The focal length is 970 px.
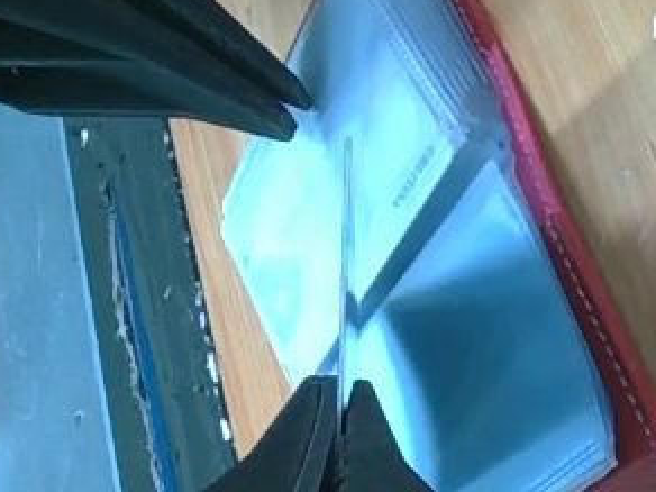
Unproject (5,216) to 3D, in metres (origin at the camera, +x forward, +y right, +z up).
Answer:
(0.655, -0.214, 0.019)

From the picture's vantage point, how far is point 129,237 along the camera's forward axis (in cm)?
42.2

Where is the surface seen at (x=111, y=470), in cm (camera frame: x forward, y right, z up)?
(43.6, -9.7, -10.1)

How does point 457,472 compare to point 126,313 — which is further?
point 126,313

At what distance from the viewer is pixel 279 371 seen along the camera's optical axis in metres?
0.293

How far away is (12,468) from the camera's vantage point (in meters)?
0.641

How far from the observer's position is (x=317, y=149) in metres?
0.221

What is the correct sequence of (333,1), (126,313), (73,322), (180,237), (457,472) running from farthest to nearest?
(73,322) > (126,313) > (180,237) > (333,1) > (457,472)

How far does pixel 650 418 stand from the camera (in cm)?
15.7

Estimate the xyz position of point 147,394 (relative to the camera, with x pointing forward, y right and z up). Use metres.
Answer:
(0.394, -0.073, -0.060)

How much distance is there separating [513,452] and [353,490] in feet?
0.291

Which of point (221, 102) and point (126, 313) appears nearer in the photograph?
point (221, 102)

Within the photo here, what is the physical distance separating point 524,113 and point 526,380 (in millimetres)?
52

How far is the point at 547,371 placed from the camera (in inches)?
6.77

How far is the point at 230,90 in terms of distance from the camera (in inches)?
8.54

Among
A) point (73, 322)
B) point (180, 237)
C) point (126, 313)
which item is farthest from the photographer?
point (73, 322)

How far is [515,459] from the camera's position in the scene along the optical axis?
0.177 meters

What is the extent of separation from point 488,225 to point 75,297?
1.141ft

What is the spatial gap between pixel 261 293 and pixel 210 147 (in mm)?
106

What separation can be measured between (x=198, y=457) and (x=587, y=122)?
224 millimetres

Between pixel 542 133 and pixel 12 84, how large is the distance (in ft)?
0.445

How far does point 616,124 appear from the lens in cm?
17.1

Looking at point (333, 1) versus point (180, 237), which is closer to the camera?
point (333, 1)
